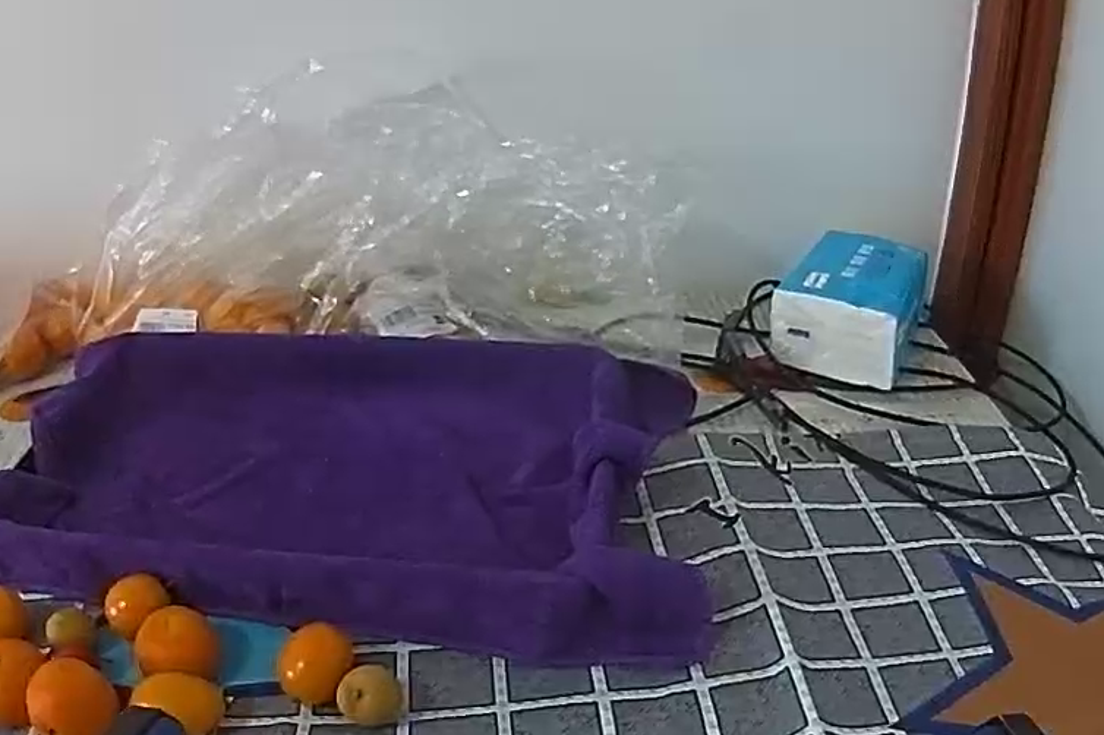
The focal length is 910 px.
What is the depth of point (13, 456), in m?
0.51
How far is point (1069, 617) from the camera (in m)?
0.41
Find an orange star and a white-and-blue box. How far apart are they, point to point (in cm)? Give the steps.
Orange star: at (1091, 674), depth: about 37.7 cm
White-and-blue box: at (848, 303), depth: about 56.6 cm
Difference across the image: about 21.7 cm
Depth difference = 56.6 - 37.7 = 18.9 cm
Straight-line distance = sqrt(difference across the image^2 + depth difference^2) = sqrt(21.7^2 + 18.9^2) = 28.8 cm
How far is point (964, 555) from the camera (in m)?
0.45
